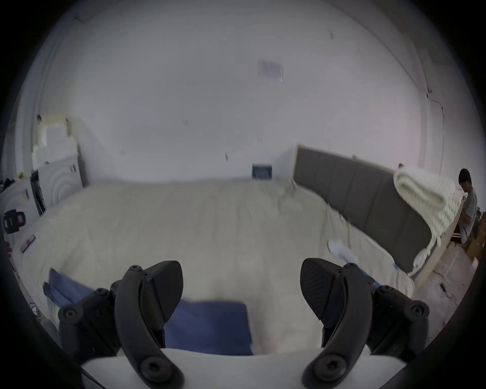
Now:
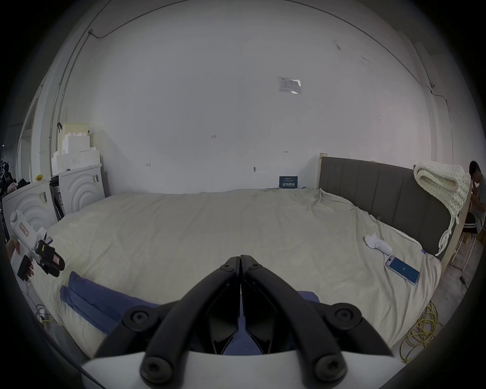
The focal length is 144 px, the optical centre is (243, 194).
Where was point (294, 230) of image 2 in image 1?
[252, 229]
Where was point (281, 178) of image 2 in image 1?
[254, 166]
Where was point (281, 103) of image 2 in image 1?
[260, 89]
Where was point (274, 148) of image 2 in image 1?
[248, 137]
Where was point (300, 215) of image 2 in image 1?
[263, 211]
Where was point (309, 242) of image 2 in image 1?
[264, 244]
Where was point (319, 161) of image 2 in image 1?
[296, 151]
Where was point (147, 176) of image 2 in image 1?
[121, 164]
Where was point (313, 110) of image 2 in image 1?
[294, 99]
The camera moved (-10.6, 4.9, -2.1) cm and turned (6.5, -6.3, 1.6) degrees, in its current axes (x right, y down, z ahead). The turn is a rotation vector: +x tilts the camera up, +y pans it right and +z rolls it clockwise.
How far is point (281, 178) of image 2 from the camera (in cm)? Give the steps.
Same point in image 1: (254, 166)
Lens distortion: small
Corrected for the turn = (254, 166) rotated by (-6.5, 6.3, -1.6) degrees = (269, 182)
Disparity in x = 269 − 281 = -12 px
Pixels from centre = 269 − 243 = 26 px
Depth = (focal length × move right − pixels from centre × move ahead) / disparity = (144 × (-10.6) − 26 × (-2.1)) / (-12) = (-1526.4 − (-54.6)) / (-12) = -1471.8 / (-12) = 122.6 cm
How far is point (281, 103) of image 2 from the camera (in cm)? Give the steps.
Same point in image 1: (260, 89)
Lens distortion: too large to triangulate
Depth by eye ≈ 105.5 cm
